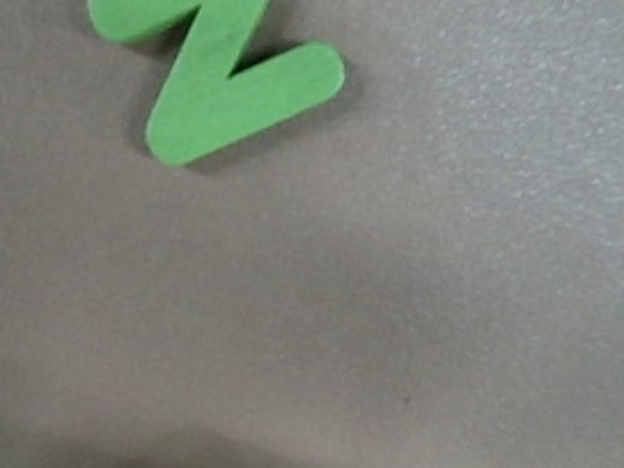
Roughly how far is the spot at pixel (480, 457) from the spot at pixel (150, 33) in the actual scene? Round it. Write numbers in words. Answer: Nine centimetres.
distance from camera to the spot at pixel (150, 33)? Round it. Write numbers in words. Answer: Thirteen centimetres.
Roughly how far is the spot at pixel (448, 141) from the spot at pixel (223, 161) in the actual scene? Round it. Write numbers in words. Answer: Four centimetres.
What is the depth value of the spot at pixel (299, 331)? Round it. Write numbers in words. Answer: Fifteen centimetres.
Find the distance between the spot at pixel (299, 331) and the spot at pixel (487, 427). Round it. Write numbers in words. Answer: Four centimetres.
